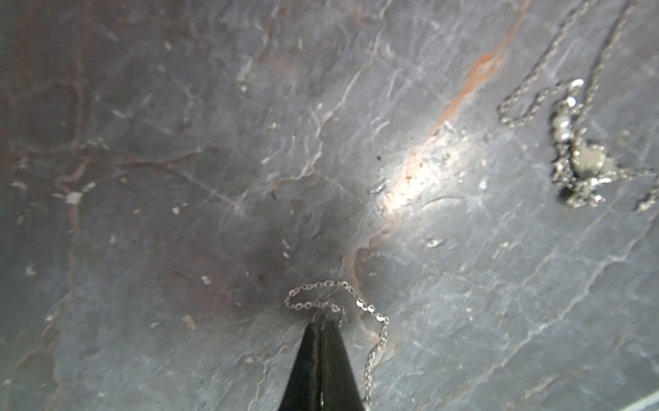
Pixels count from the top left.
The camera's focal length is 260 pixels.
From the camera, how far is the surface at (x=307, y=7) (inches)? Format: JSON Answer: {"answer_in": 2.7}
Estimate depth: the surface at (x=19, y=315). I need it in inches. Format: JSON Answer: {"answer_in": 3.6}
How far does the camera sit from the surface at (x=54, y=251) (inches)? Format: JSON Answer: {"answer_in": 3.4}
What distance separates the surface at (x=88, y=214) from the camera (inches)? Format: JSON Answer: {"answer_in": 3.2}
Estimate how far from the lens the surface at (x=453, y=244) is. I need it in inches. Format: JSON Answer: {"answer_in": 3.7}
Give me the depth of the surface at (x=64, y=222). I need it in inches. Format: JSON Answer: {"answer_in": 3.2}
